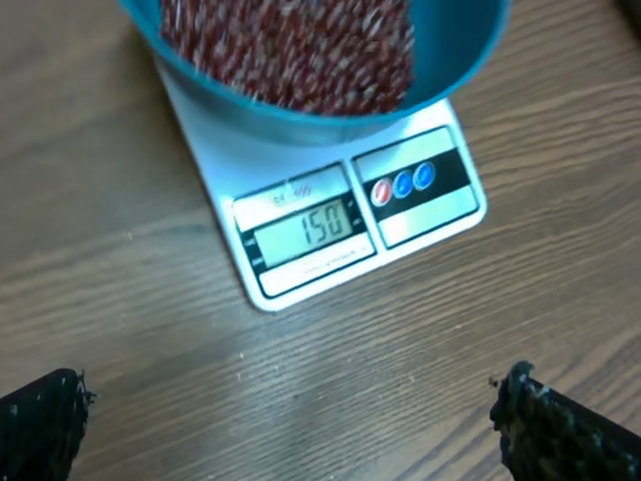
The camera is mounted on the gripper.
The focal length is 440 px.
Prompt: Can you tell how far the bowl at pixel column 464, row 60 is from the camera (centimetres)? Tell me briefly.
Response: The distance between the lens and the bowl at pixel column 464, row 60 is 18.8 centimetres.

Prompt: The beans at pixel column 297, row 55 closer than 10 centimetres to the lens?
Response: no

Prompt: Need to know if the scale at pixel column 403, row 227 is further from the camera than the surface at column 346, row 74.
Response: yes

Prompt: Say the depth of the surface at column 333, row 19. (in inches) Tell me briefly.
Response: The camera is separated from the surface at column 333, row 19 by 8.8 inches.

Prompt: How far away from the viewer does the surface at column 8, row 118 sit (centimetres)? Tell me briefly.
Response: The distance from the camera to the surface at column 8, row 118 is 22.5 centimetres.

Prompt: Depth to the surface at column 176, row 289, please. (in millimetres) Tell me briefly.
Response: The surface at column 176, row 289 appears at a camera distance of 229 millimetres.

